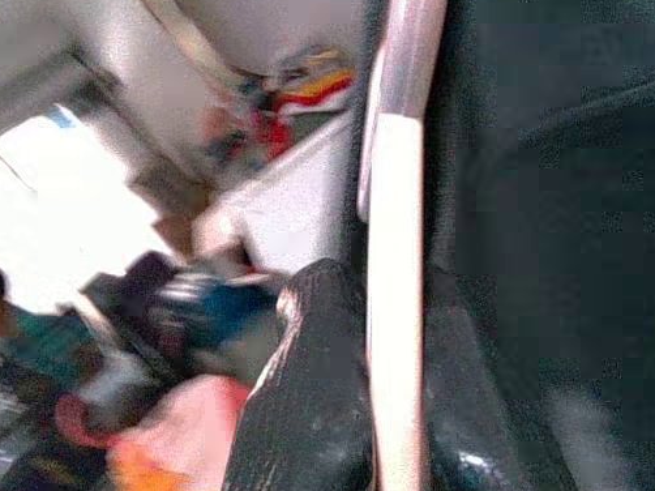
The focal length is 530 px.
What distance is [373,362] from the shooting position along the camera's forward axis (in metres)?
0.064

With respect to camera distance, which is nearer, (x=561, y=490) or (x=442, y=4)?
(x=561, y=490)

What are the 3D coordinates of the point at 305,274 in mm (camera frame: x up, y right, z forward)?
(-5, -4, 89)

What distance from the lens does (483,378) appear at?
0.205 feet

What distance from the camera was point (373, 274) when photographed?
0.228ft

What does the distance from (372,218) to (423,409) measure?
26mm

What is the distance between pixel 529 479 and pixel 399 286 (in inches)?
1.04

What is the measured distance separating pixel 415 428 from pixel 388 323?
1.3 cm

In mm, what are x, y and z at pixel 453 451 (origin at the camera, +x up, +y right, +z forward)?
(-22, 13, 56)

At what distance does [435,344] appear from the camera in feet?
0.223

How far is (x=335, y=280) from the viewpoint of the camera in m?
0.082

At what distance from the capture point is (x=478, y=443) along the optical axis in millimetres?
56

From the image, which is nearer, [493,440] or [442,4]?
[493,440]

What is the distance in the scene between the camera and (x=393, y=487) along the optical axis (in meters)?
0.061

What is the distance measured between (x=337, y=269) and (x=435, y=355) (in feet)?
0.082

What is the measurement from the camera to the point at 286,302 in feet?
0.270

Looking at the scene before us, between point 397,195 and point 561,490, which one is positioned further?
point 397,195

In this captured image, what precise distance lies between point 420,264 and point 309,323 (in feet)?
0.056

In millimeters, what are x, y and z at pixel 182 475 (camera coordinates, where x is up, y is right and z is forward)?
(-286, -181, 652)

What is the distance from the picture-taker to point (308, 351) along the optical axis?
66 mm
